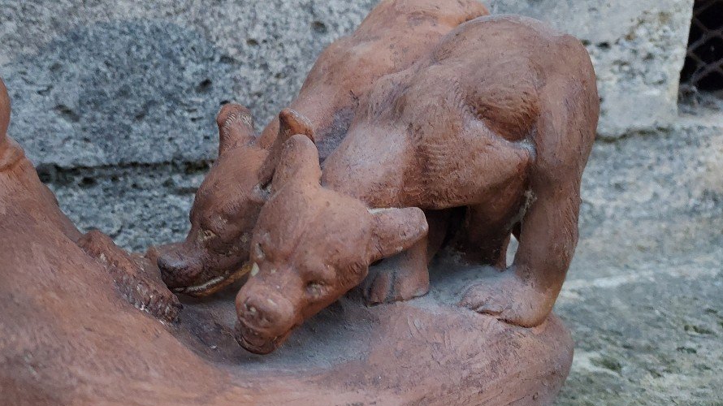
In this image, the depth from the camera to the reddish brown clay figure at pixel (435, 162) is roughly 673 millimetres.
